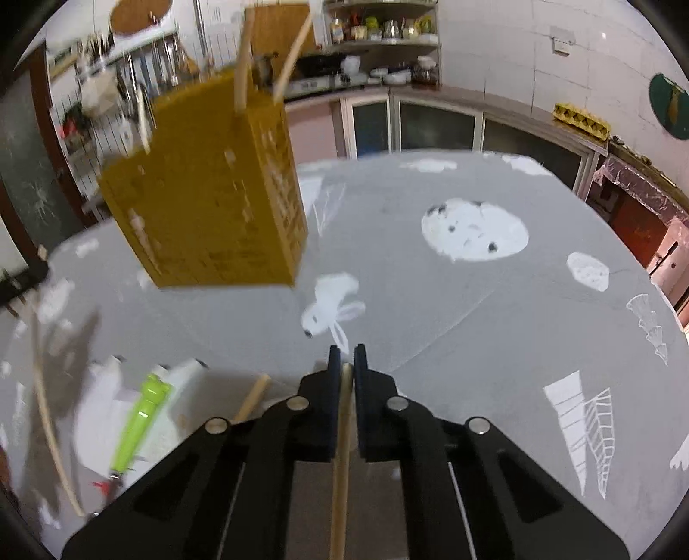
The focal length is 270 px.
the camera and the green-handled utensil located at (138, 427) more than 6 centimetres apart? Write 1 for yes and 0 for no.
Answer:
1
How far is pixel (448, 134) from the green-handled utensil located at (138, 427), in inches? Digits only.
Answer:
54.9
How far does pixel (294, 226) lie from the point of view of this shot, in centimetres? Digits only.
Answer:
20.2
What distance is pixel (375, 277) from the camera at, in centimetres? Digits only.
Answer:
19.6
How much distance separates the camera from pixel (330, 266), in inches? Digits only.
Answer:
8.2
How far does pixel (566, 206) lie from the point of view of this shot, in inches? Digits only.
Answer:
9.7
